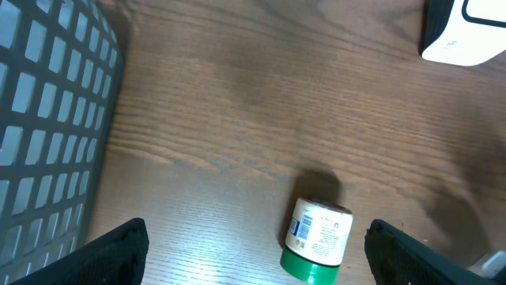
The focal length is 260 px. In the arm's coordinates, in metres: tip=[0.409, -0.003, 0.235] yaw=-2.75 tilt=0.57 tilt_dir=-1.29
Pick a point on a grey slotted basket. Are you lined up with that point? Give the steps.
Grey slotted basket: at (62, 59)
Going straight down, the gripper lands at: (241, 188)
Offset right in the image ≈ -0.146 m
Offset up in the image ≈ 0.109 m
Image right, in the arm's axes = (cos(yaw), sin(yaw)) = (cos(-2.75), sin(-2.75)) = (-0.924, -0.382)
Image up, in the arm's axes = (-sin(yaw), cos(yaw)) = (0.382, -0.924)
Move = offset right × image right + offset up × image up = -0.146 × (-0.924, -0.382) + 0.109 × (0.382, -0.924) = (0.177, -0.045) m
Goal = tip + move = (0.409, -0.003) + (0.177, -0.045) = (0.586, -0.048) m
Distance to move = √(0.177² + (-0.045)²) = 0.183 m
Lined up (within 0.02 m)? 0.183 ≥ 0.02, so no
